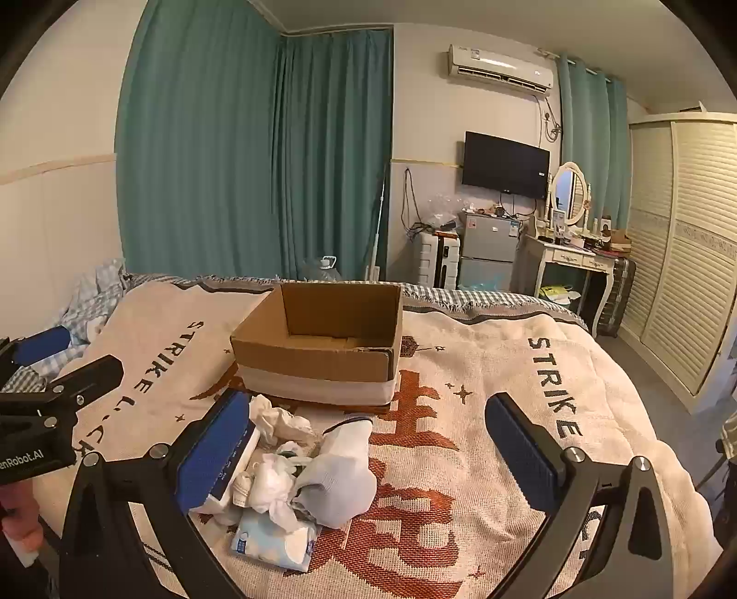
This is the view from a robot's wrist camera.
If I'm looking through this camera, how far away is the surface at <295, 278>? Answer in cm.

Looks like 233.6 cm.

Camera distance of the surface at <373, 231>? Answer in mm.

Estimated at 2169 mm.

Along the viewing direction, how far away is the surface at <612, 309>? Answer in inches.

66.2 in.

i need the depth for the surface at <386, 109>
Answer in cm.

The surface at <386, 109> sits about 180.0 cm away.

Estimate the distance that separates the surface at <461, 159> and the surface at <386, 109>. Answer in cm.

approx 69.6 cm

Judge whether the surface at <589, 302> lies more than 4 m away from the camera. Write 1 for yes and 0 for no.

0

